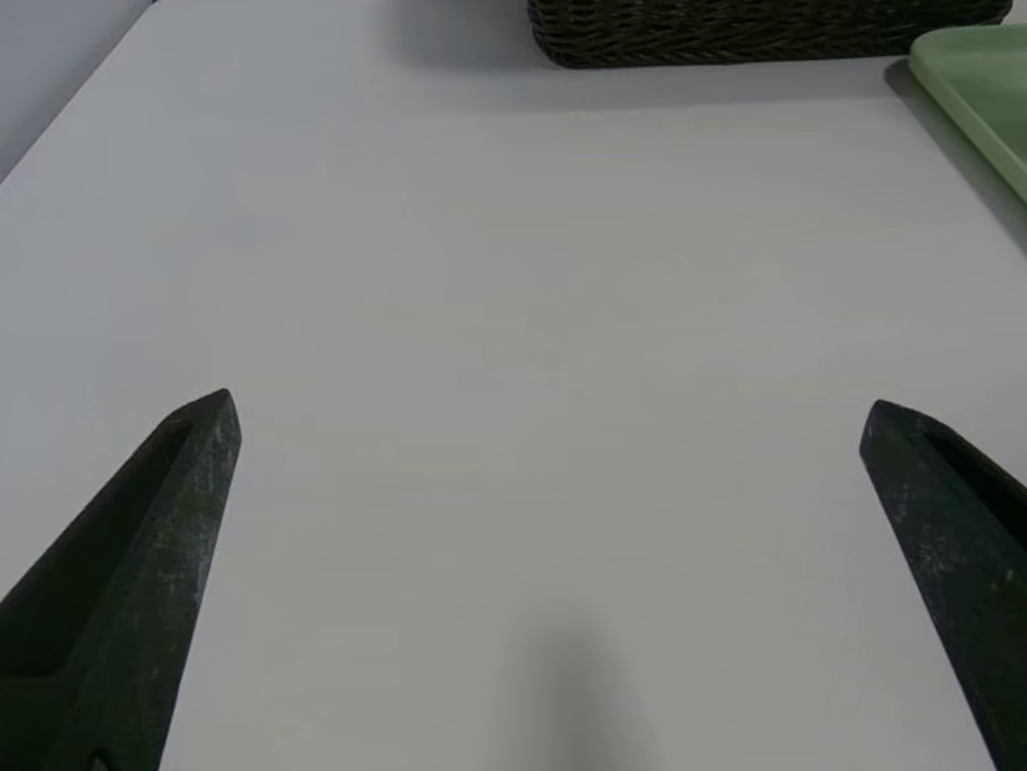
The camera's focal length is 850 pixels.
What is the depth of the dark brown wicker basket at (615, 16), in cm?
42.5
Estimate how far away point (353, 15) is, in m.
0.525
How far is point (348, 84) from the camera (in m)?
0.446
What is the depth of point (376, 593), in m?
0.215
